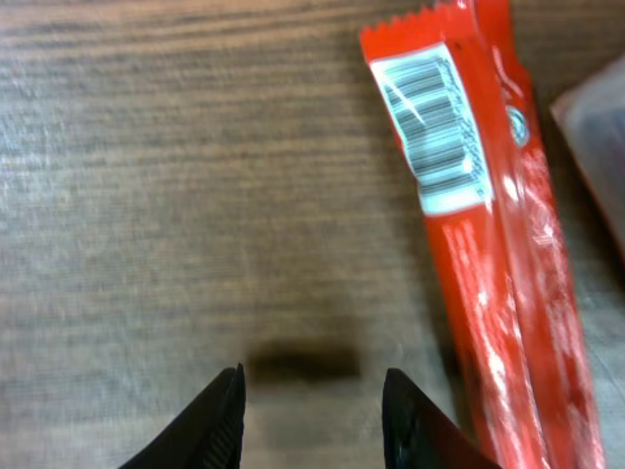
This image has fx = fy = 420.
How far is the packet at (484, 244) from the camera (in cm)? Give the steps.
Actual span ≈ 2.8 cm
Edges: (433, 259), (559, 224)
Span in the image = √((559 − 433)² + (259 − 224)²) = 131 px
Depth = focal length × actual span / span in the image = 420 × 2.8 / 131 = 9.0 cm
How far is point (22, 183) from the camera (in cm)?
9.0
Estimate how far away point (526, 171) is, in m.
0.086
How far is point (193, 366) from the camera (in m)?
0.101
